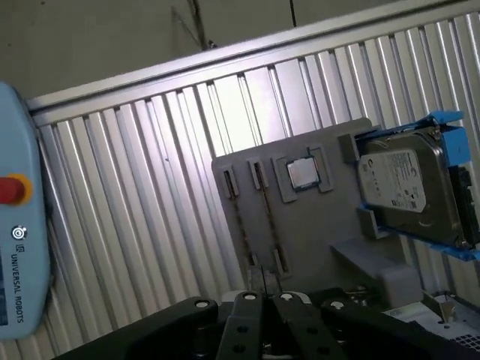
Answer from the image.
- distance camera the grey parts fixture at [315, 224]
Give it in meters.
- about 0.369 meters
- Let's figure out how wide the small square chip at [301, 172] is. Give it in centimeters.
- about 3.4 centimeters
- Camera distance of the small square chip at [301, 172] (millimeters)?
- about 354 millimeters
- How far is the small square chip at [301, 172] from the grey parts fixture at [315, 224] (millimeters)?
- about 68 millimeters
